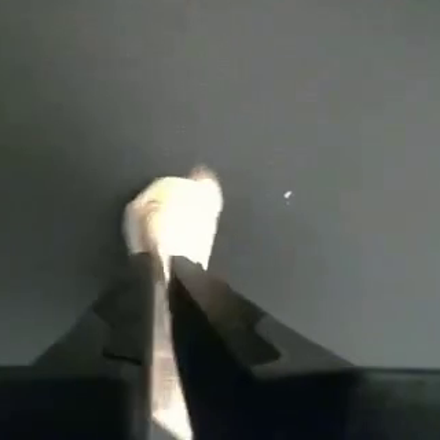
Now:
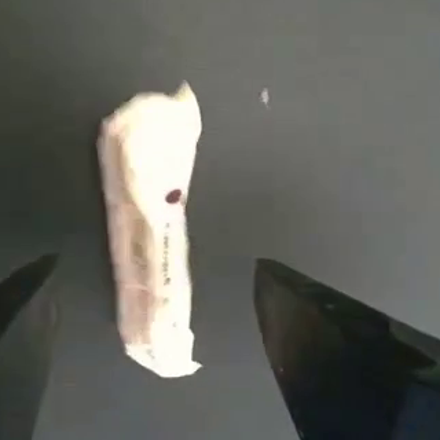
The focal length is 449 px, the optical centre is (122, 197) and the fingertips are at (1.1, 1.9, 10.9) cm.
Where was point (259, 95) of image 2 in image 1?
[282, 197]
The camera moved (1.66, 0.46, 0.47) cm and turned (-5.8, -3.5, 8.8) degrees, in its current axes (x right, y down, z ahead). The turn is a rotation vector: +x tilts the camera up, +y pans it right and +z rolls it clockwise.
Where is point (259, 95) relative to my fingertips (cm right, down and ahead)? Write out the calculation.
Same point in image 1: (282, 197)
Lens distortion: small
With the camera's turn undone = (282, 197) rotated by (5.8, 3.5, -8.8) degrees = (309, 123)
Disparity in x = 309 - 259 = 50 px
Pixels from centre = 309 - 122 = 187 px
Depth = (focal length * move right - pixels from centre * move ahead) / disparity = (449 * 1.66 - 187 * 0.47) / 50 = (745.34 - 87.89) / 50 = 657.45 / 50 = 13.1 cm
Right of the camera = (x - centre x) * depth / focal length = (259 - 122) * 13.1 / 449 = 4.0 cm
Down from the camera = (y - centre y) * depth / focal length = (95 - 197) * 13.1 / 449 = -3.0 cm
Offset = (right, down, depth) - fingertips = (4.0, -3.0, 13.1) - (1.1, 1.9, 10.9) = (2.9, -4.9, 2.2) cm
Would closing now pinch that exact spot? no
